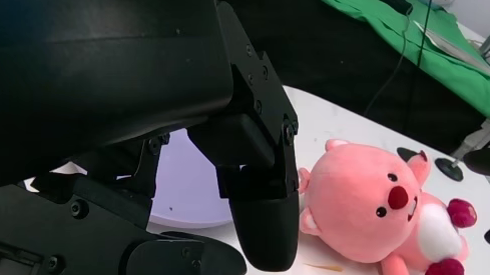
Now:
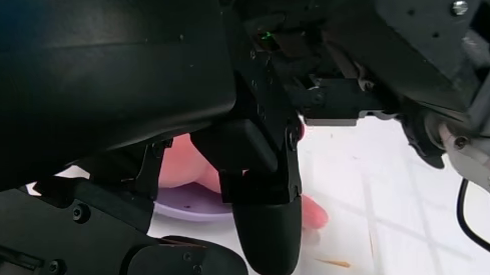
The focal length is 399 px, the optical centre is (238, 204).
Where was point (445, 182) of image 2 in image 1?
[432, 184]
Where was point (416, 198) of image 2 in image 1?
hidden
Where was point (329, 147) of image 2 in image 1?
[313, 151]
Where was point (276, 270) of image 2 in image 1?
moved
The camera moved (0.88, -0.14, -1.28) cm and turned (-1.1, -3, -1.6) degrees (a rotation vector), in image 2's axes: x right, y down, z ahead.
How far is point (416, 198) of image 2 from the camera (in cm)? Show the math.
Same point in image 1: hidden, so can't triangulate
Depth by eye ≈ 56.2 cm
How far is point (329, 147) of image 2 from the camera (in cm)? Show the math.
Same point in image 1: (313, 151)
Lens distortion: small
Corrected for the turn = (313, 151) rotated by (1.1, 3, 1.6) degrees = (337, 145)
Parallax in x = 337 - 329 = 8 px, too small to triangulate
Depth by eye ≈ 56.4 cm
